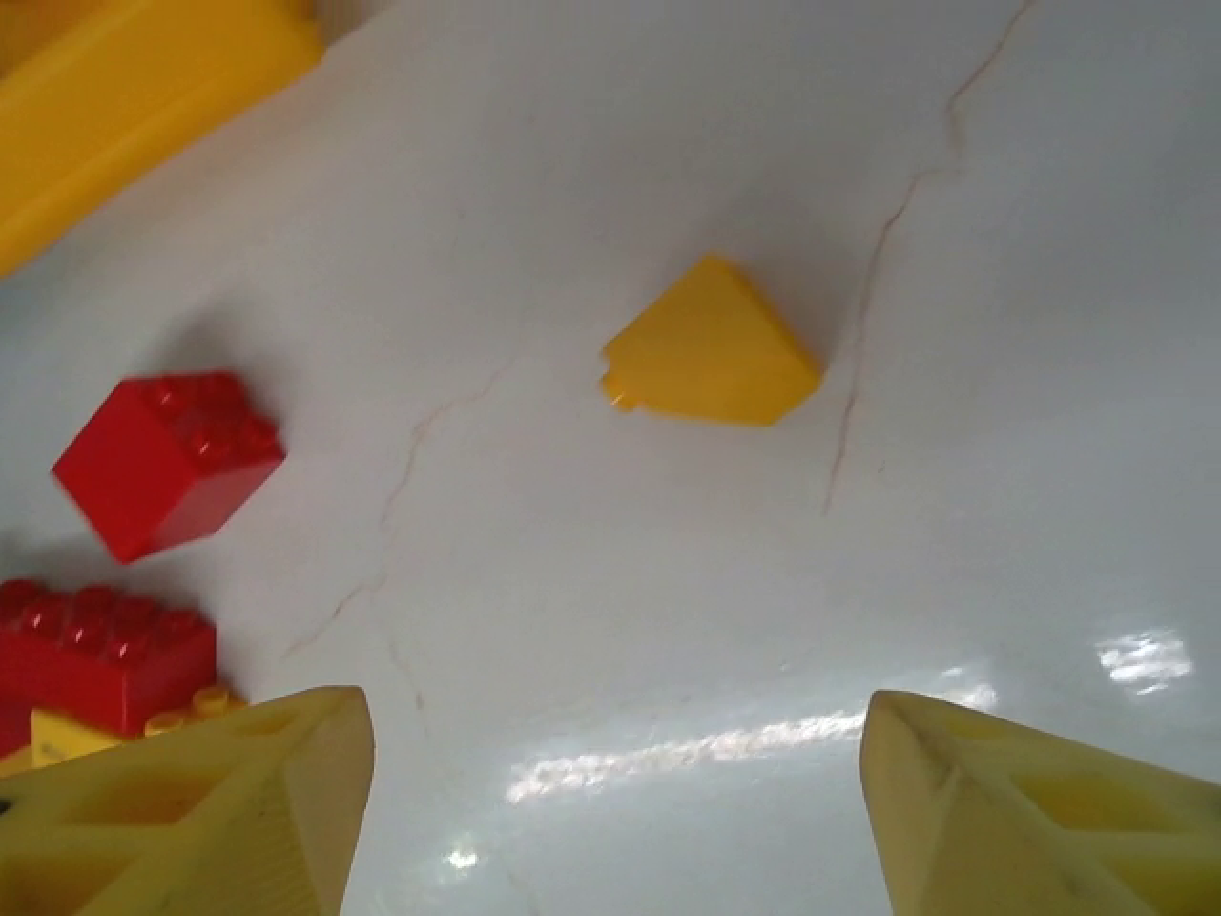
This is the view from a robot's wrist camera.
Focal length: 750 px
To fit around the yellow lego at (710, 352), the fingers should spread 2.8 centimetres.
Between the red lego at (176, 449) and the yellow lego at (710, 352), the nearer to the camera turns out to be the yellow lego.
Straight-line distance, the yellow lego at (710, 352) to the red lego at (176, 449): 13.1 centimetres.
